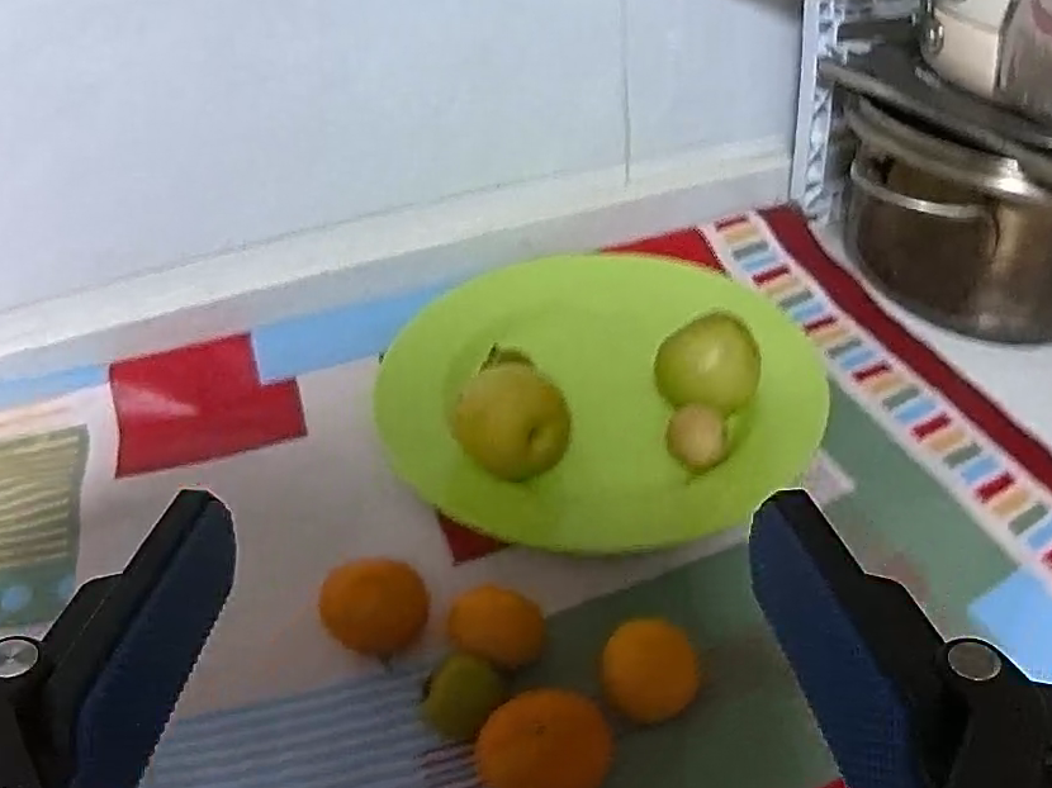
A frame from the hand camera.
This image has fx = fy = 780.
- which farther the plate at [590, 319] vs the green apple at [709, 366]: plate
- estimated depth of the orange at [546, 743] (inches): 8.1
- the green apple at [709, 366] width (inches): 1.9
- d(the green apple at [709, 366], the orange at [546, 743]) (inches): 7.4
